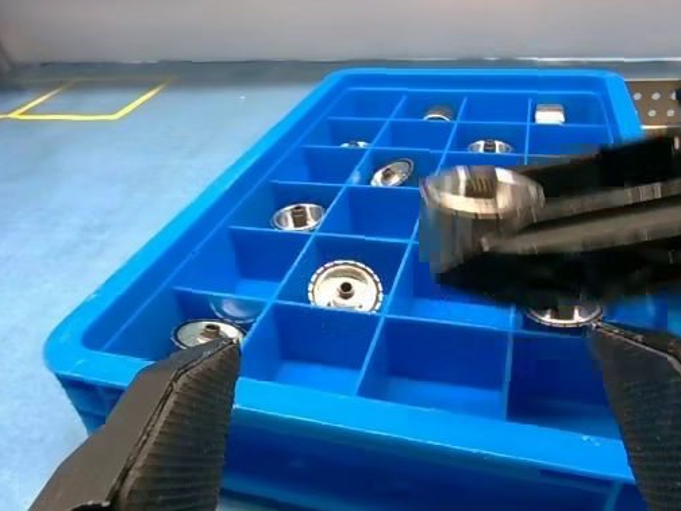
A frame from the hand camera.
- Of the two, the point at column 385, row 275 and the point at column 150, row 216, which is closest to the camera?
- The point at column 385, row 275.
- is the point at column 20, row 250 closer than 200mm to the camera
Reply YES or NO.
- NO.
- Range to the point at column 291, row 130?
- 392mm.
